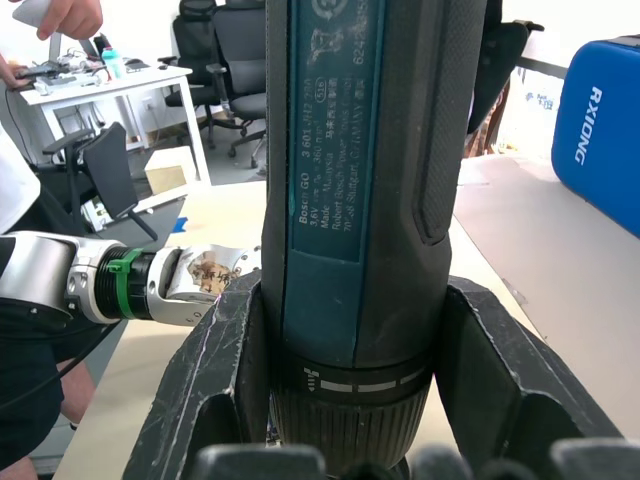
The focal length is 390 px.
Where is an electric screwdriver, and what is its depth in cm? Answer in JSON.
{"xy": [372, 77], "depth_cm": 5.7}
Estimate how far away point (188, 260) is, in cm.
27.2
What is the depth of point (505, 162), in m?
0.632
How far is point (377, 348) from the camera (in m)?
0.070
